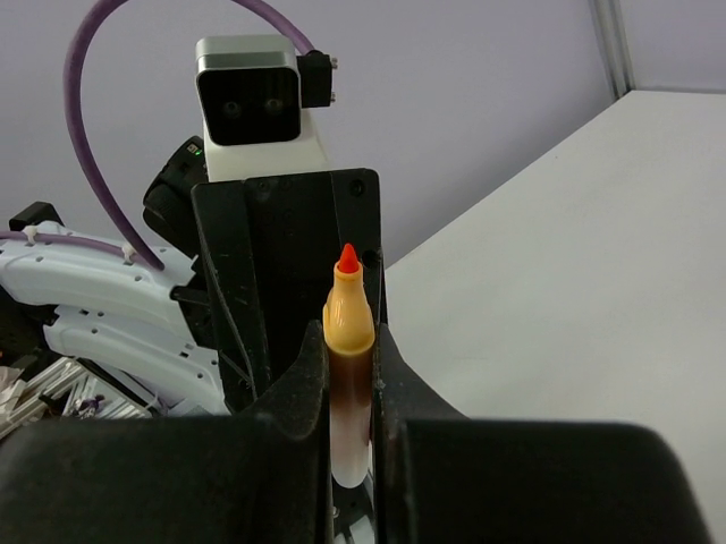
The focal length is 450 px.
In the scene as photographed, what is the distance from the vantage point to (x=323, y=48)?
24.90 inches

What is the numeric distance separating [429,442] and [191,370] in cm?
43.1

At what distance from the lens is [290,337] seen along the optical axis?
0.200m

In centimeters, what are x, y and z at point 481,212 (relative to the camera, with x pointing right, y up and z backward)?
(19.8, 10.0, -72.9)

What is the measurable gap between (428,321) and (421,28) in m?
0.438

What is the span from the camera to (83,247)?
365 mm

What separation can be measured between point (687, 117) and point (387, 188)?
0.453 metres

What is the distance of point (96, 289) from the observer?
353 millimetres

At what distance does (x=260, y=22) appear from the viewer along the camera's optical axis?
0.591m

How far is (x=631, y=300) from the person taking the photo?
18.27 inches

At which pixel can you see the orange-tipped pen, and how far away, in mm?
(347, 317), 112 mm

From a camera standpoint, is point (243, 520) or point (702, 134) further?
point (702, 134)

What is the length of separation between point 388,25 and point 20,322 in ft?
1.946

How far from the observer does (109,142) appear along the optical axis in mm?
594

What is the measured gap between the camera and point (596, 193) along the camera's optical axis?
2.031 ft

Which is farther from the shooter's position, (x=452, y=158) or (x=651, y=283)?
(x=452, y=158)

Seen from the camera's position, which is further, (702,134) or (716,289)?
(702,134)

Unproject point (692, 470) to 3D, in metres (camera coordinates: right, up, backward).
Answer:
(0.251, -0.150, -0.332)
